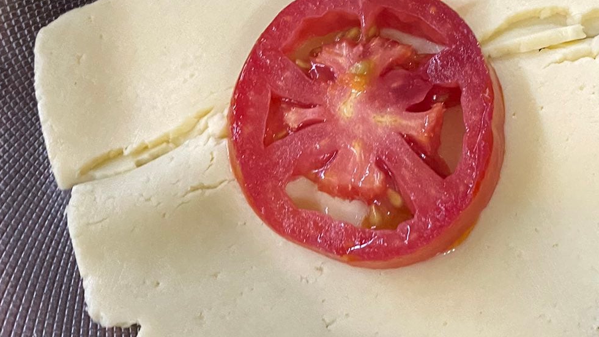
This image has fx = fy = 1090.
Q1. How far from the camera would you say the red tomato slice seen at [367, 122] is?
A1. The camera is 24.2 centimeters from the red tomato slice seen at [367, 122].

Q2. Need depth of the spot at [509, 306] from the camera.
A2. Around 23.0 centimeters.

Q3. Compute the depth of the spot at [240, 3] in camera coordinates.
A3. The camera is 26.6 centimeters from the spot at [240, 3].

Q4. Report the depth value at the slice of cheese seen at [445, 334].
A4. Its depth is about 22.8 centimeters.

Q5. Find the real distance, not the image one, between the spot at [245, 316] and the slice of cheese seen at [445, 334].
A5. Just about 4.3 centimeters.

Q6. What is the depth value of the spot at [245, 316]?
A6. Approximately 23.1 centimeters.

